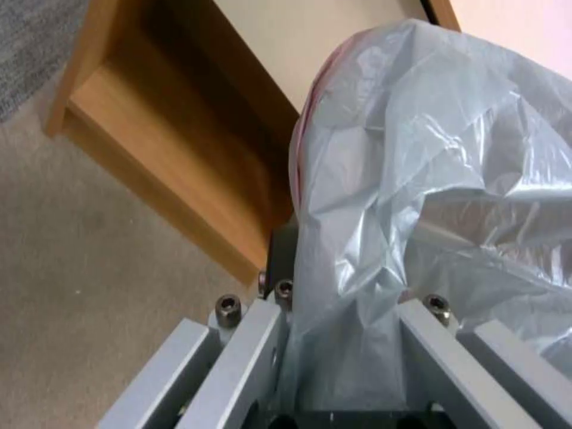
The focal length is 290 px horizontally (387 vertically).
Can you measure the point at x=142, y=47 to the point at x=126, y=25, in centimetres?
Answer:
about 5.7 centimetres
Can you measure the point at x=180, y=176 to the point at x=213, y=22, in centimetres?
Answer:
about 27.1 centimetres
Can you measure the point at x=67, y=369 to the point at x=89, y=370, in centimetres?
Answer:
about 2.1 centimetres
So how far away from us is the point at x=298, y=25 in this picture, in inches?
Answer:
about 11.0 inches
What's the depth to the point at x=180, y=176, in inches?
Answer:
about 17.5 inches
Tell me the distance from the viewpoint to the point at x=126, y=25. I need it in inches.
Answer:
about 16.3 inches
